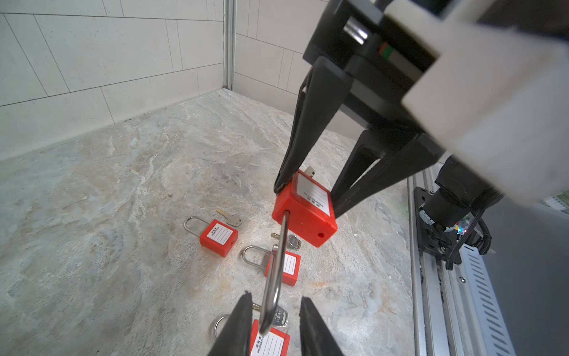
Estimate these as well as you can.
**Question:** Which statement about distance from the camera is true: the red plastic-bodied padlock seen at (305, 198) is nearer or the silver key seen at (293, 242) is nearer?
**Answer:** the red plastic-bodied padlock is nearer

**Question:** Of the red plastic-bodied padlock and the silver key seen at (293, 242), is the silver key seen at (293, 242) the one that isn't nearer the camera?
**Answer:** yes

